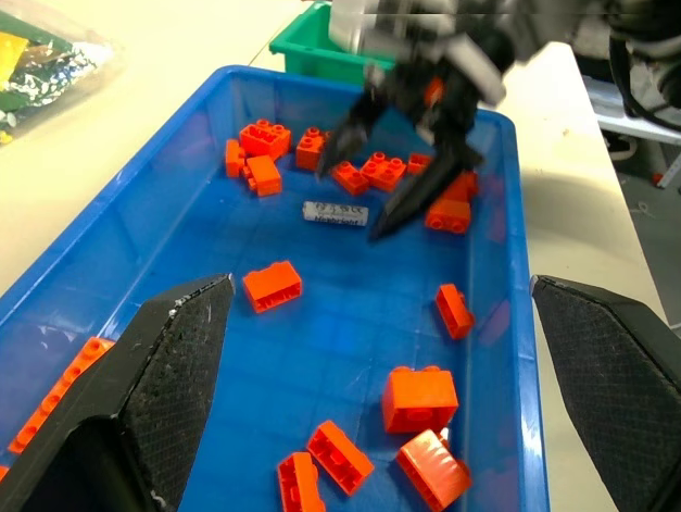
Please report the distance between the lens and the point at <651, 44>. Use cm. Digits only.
26.1
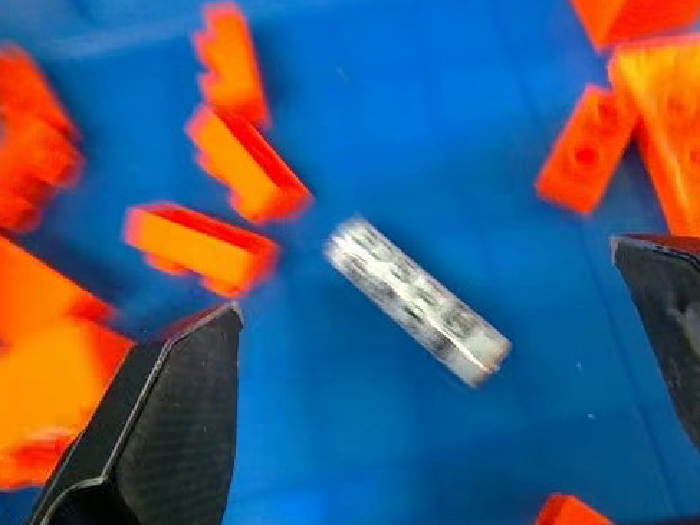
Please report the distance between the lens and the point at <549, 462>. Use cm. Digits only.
13.5
